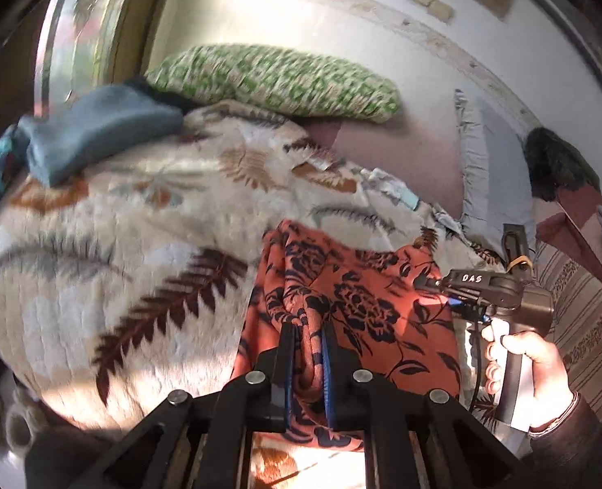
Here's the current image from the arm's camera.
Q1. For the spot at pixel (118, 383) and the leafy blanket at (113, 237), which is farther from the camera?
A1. The leafy blanket at (113, 237)

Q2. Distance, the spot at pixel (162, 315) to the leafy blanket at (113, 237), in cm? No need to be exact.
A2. Roughly 12 centimetres

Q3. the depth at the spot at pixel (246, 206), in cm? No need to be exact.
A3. Roughly 36 centimetres

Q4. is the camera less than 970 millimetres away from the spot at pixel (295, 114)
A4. Yes

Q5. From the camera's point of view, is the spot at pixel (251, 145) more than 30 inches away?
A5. No

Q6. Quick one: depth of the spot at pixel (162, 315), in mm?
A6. Roughly 195 millimetres

